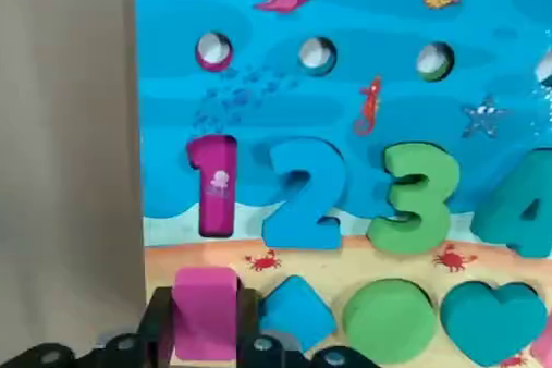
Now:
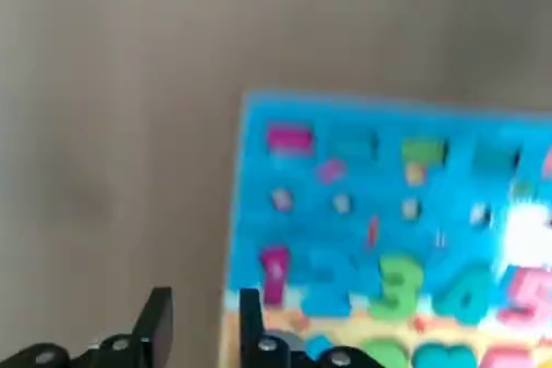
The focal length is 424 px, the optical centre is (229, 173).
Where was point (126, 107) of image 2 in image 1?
out of view
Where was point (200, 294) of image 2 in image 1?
[91, 206]
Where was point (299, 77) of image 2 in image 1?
out of view
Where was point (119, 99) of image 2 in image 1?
out of view
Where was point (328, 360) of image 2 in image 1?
on the gripper
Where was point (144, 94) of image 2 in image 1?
out of view
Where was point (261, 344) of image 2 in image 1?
on the gripper
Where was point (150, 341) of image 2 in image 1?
on the gripper
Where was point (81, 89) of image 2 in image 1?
out of view
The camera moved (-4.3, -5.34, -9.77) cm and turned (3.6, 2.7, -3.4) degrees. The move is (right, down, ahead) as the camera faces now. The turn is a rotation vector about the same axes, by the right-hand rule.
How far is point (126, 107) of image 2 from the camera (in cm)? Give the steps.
Same point in image 1: out of view, so can't triangulate
Estimated depth ≈ 22.3 cm
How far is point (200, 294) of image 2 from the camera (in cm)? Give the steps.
Same point in image 1: (91, 206)
Lens distortion: small
Without the rotation = (91, 206) rotated by (-3.6, -2.7, 3.4) degrees = (65, 225)
Disparity in x = 65 − 200 = -135 px
Pixels from centre = 65 − 229 = -164 px
Depth = (focal length × move right − pixels from centre × move ahead) / disparity = (424 × (-4.3) − (-164) × (-9.77)) / (-135) = (-1823.2 − 1602.28) / (-135) = -3425.48 / (-135) = 25.4 cm
